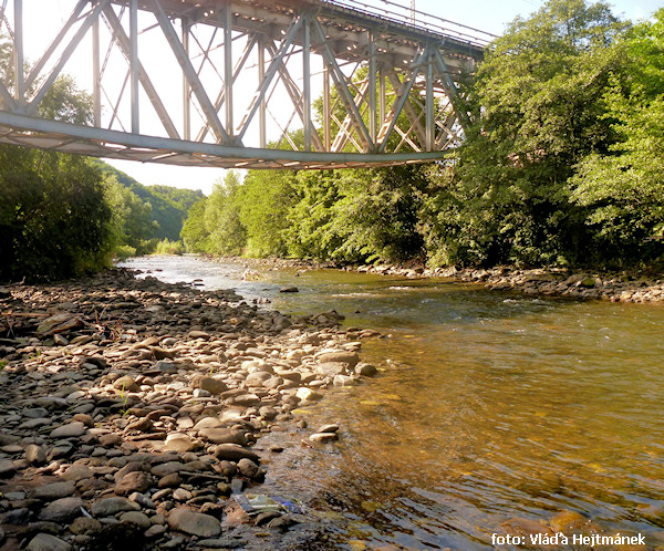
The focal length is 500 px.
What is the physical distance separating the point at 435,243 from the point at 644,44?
575 inches

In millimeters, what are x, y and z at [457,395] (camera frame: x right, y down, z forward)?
(1871, 1789, 7395)

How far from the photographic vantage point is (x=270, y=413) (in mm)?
6375

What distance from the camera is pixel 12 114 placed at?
13516 mm

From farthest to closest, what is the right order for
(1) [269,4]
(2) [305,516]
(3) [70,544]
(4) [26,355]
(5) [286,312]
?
(1) [269,4]
(5) [286,312]
(4) [26,355]
(2) [305,516]
(3) [70,544]

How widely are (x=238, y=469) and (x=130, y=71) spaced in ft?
49.8

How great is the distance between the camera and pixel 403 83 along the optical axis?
2622 cm

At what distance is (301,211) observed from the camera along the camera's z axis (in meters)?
45.8

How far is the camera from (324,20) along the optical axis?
73.3 feet

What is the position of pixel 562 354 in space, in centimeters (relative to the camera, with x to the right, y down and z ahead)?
(463, 159, 996)

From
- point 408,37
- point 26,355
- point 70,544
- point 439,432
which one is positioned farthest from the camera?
point 408,37

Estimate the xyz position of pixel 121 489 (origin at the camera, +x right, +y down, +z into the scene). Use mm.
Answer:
(-1716, 1743, 4039)

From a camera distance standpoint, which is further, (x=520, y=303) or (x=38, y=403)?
(x=520, y=303)

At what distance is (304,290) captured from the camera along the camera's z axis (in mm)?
22797

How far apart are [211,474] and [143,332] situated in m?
7.39

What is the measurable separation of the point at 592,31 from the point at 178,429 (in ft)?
92.9

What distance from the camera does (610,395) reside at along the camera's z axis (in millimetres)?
7305

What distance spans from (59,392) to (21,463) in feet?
7.58

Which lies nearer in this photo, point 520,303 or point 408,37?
point 520,303

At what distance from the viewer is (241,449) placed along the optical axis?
198 inches

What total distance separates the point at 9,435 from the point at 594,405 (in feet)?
23.4

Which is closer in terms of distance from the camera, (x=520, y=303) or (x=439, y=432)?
(x=439, y=432)

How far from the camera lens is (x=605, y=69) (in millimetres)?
21266
